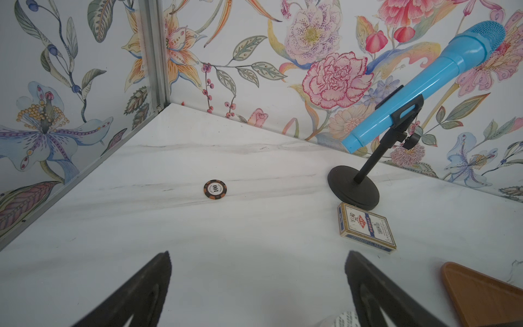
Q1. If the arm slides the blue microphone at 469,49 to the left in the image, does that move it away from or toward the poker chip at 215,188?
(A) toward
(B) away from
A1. (A)

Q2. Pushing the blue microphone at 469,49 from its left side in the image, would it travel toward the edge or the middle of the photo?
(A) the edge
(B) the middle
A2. (A)

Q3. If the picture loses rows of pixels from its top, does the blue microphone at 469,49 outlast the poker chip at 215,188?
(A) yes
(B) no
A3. (B)

